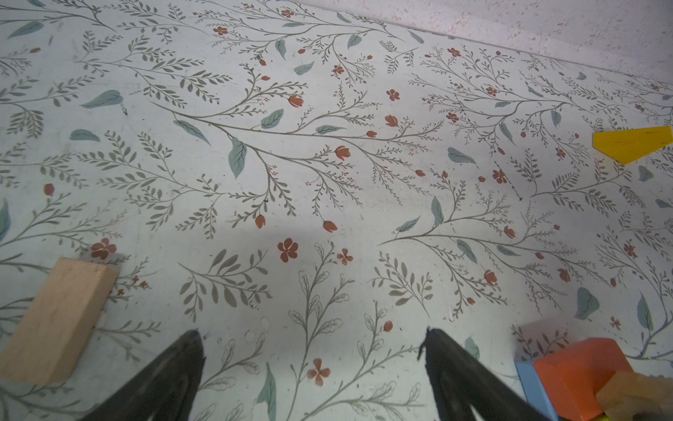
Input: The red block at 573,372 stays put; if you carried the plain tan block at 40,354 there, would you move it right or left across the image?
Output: right
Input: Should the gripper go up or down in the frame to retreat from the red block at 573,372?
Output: up
